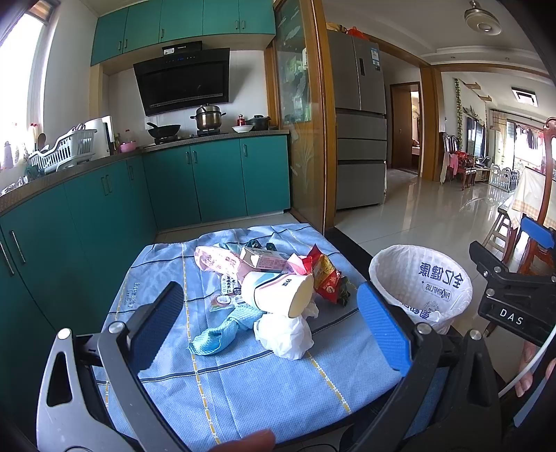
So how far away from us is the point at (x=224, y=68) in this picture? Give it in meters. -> 1.61 m
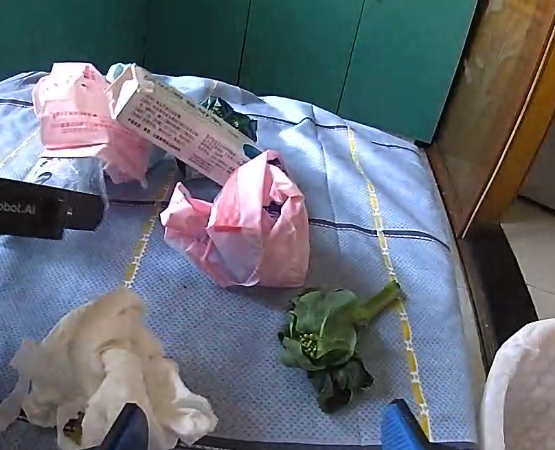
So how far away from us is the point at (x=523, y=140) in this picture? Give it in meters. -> 1.12 m
